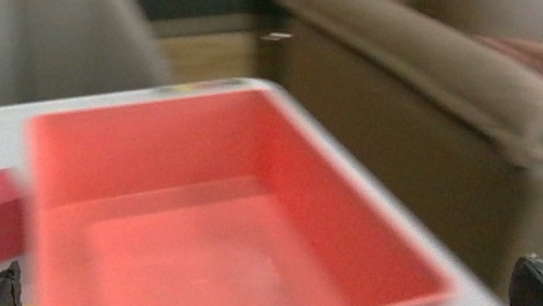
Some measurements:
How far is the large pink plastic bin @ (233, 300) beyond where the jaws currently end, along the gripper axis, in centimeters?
28.9cm
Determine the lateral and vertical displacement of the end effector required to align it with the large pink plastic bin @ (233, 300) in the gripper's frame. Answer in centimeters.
right: 2.5cm, down: 29.2cm
